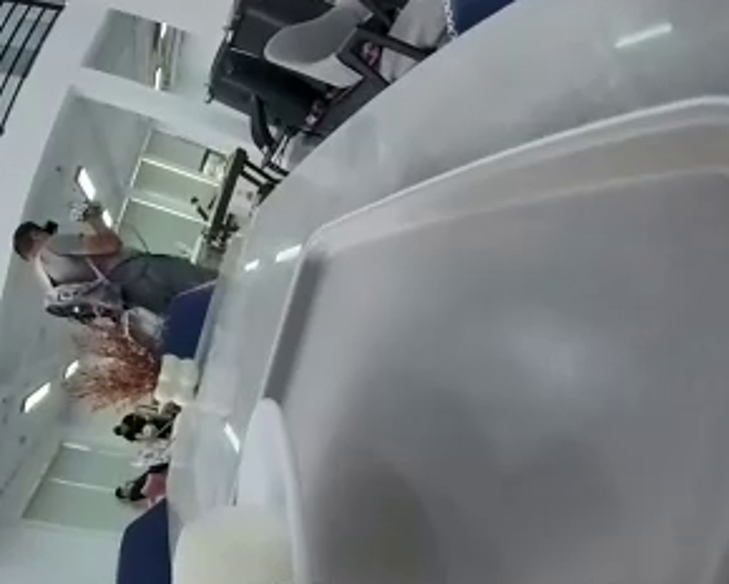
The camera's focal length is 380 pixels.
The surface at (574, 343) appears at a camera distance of 0.107m.
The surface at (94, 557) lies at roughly 3.287m from the camera.
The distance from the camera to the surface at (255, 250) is 0.581m.
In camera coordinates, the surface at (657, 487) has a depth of 0.071m.
